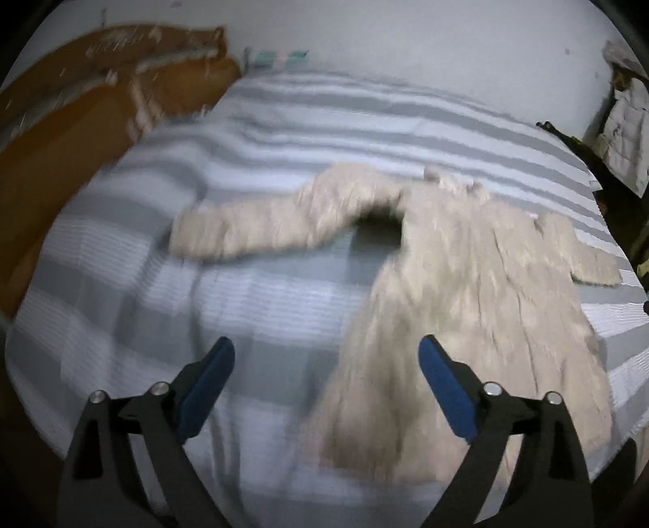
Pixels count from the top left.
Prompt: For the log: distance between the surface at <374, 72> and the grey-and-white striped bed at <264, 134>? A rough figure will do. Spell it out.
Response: ninety-two centimetres

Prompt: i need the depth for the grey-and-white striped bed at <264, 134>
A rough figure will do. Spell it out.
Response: eighty-four centimetres

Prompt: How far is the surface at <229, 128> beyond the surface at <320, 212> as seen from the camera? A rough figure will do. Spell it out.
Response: thirty-two centimetres

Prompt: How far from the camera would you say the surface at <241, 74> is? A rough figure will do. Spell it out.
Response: one hundred sixteen centimetres

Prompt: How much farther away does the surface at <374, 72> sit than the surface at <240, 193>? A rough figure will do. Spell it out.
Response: sixty-two centimetres

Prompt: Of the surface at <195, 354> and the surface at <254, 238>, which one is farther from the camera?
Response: the surface at <254, 238>

